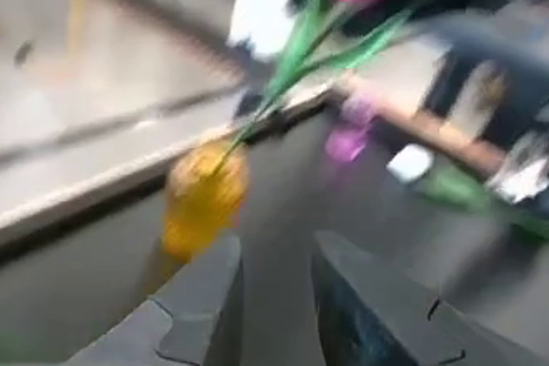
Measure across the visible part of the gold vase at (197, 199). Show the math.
Physical size ≈ 6.6 cm
Edges: (167, 197), (240, 204)
Apparent size = √((240 - 167)² + (204 - 197)²) = 73 px
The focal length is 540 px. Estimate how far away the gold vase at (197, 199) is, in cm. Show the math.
Distance = focal length × physical size / apparent size = 540 × 6.6 / 73 = 48.8 cm
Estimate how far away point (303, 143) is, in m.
0.784
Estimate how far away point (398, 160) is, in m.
0.787
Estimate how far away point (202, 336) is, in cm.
6.4
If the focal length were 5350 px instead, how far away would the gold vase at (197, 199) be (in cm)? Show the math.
Distance = focal length × physical size / apparent size = 5350 × 6.6 / 73 = 483.7 cm
